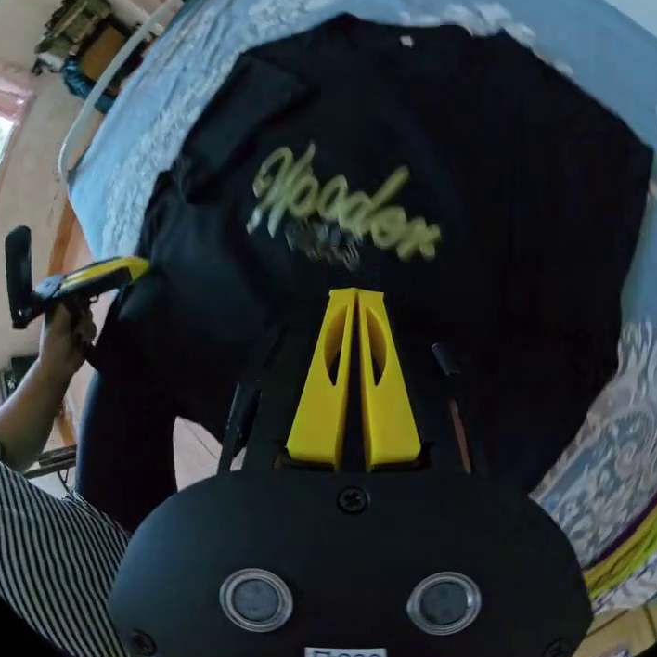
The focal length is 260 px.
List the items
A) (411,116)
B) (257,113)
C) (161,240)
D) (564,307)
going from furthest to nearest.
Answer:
(161,240)
(257,113)
(411,116)
(564,307)

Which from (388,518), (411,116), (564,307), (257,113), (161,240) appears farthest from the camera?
(161,240)

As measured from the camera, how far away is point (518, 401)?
202 millimetres

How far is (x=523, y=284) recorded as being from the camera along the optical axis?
0.196 m

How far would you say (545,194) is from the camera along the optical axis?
0.178 metres

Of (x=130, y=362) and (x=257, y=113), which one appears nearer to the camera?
(x=257, y=113)

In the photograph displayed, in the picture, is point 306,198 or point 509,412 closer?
point 509,412

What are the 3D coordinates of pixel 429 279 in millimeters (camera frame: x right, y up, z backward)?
(94, 45, -229)

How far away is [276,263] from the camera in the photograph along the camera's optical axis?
11.49 inches

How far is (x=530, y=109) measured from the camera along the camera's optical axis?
163 millimetres

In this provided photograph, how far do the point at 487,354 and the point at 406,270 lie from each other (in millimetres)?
111

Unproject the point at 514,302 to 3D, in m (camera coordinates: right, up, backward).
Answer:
(0.171, 0.020, -0.201)

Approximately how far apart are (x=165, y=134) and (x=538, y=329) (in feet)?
2.326

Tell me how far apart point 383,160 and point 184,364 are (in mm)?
365

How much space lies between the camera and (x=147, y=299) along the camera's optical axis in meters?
0.368

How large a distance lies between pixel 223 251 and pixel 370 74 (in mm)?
306

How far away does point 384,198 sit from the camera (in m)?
0.241

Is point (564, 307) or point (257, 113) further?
point (257, 113)

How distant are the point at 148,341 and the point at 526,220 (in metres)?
0.528

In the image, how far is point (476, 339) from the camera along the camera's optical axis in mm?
215

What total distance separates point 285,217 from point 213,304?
14.0cm

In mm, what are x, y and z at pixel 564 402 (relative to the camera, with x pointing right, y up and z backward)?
(224, -79, -182)

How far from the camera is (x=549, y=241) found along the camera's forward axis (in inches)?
7.17
